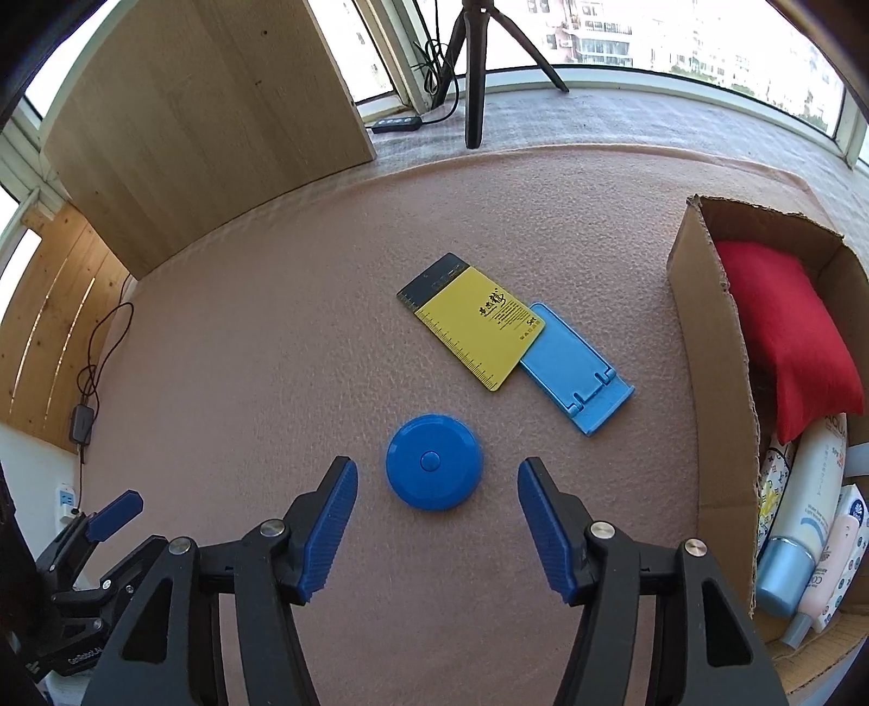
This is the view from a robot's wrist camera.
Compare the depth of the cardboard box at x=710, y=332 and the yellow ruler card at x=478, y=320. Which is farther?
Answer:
yellow ruler card
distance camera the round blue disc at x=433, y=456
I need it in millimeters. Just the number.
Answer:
165
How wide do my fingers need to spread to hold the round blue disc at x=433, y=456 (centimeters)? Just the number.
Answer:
5.0
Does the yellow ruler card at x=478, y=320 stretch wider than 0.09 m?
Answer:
No.
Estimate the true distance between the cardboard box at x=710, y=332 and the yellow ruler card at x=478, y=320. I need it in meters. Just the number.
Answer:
0.131
